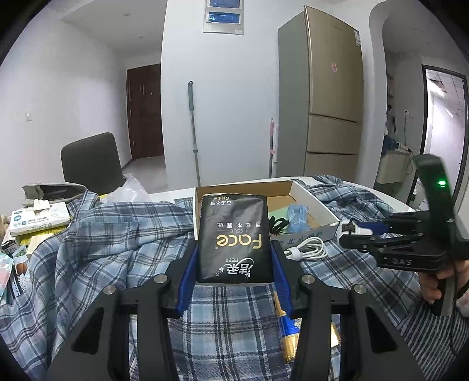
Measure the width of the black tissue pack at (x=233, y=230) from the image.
About 4.5cm.
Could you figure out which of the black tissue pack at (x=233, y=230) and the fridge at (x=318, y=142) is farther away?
The fridge.
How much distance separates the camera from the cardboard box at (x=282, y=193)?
About 43.5cm.
